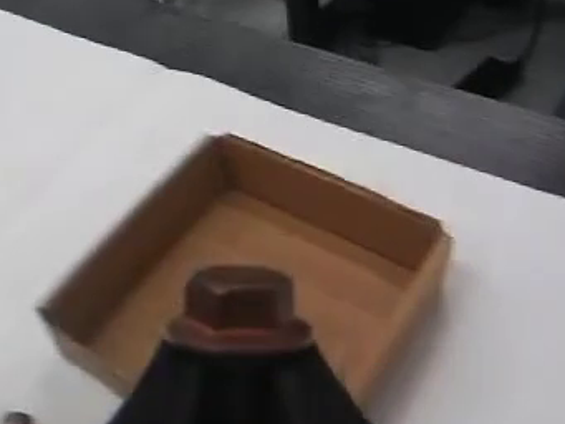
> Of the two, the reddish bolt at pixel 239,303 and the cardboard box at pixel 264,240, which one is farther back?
the cardboard box
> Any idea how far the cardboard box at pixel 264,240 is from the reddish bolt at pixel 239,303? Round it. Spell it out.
thirty-six centimetres
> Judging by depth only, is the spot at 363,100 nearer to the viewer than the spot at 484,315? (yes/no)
no
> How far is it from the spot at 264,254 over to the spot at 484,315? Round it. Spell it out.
twelve centimetres
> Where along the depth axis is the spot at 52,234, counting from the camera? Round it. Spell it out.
forty-eight centimetres
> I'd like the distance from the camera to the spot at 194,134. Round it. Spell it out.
fifty-three centimetres
